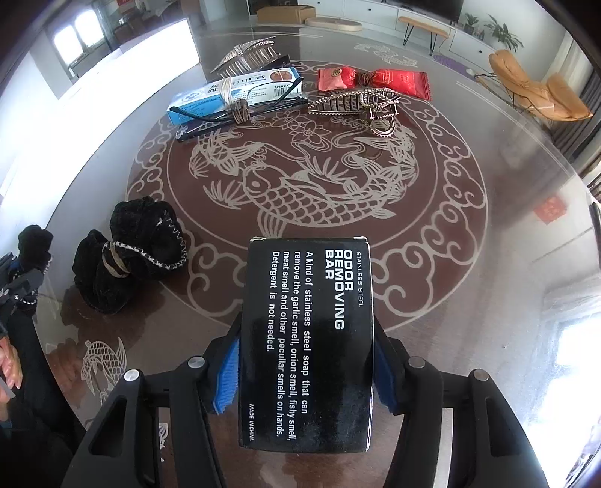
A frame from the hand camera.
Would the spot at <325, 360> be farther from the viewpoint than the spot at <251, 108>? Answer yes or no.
No
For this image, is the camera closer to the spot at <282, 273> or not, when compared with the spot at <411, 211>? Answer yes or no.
Yes
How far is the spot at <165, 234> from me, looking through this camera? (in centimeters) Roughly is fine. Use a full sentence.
In this image, the depth of the spot at <165, 234> is roughly 12 cm.
